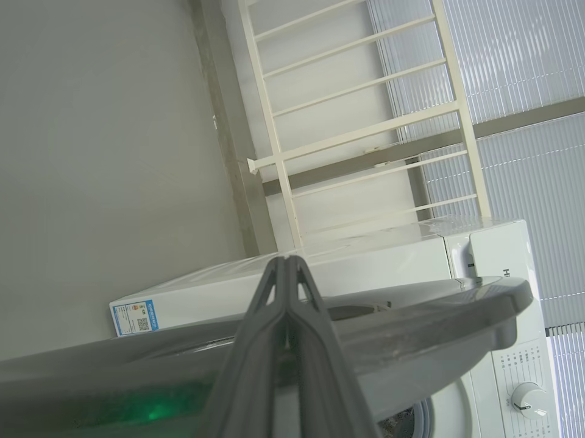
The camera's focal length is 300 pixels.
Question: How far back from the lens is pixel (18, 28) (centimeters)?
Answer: Close to 55.1 centimeters.

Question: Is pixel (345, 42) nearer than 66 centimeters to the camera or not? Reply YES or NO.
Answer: NO.

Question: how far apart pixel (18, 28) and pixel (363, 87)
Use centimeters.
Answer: Roughly 99.7 centimeters.

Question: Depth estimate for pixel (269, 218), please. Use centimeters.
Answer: I'd say 127.4 centimeters.

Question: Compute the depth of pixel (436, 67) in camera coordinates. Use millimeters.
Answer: That's 1042 millimeters.

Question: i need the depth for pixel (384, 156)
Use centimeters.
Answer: About 113.9 centimeters from the camera.

